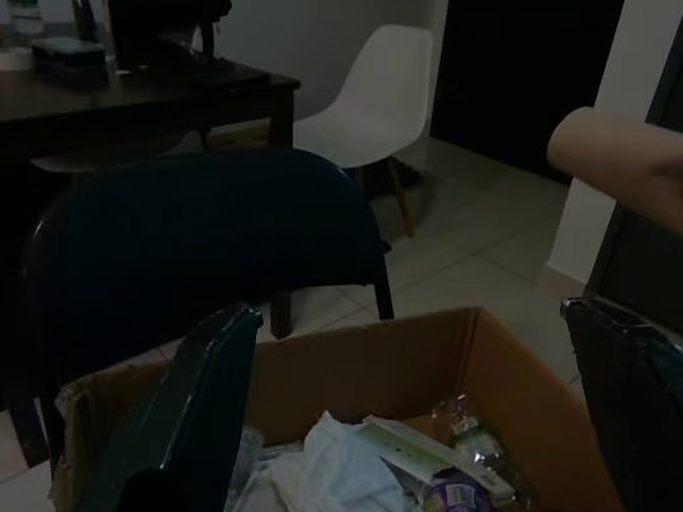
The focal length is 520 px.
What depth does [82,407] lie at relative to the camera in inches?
20.61

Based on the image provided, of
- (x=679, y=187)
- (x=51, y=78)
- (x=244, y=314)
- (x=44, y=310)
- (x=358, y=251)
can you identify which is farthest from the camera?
(x=51, y=78)

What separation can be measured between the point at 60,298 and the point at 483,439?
504mm

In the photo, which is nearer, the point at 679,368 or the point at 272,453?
the point at 679,368

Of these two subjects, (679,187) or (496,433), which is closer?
(679,187)

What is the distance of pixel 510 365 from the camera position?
0.62m

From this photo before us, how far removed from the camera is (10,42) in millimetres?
1322

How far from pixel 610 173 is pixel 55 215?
52.9 centimetres

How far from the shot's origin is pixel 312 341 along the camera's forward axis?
2.007ft

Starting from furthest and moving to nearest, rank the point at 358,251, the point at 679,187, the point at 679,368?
the point at 358,251 > the point at 679,187 > the point at 679,368

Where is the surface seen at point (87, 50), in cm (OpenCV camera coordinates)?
(-52.7, -42.8, 110.0)

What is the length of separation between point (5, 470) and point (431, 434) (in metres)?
0.89

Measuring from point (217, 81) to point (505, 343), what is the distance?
76.9 centimetres

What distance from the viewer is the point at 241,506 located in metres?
0.55

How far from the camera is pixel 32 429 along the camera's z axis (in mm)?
1044

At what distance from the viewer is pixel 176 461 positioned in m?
0.07

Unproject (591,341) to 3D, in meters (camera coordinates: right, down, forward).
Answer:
(0.047, 0.016, 0.098)

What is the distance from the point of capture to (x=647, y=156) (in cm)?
27.5

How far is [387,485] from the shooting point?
0.54 meters

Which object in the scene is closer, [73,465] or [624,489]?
[624,489]

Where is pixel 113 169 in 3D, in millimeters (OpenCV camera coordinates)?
(-255, -97, 598)

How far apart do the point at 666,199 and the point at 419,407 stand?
0.50 metres

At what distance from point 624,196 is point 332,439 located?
1.245 ft
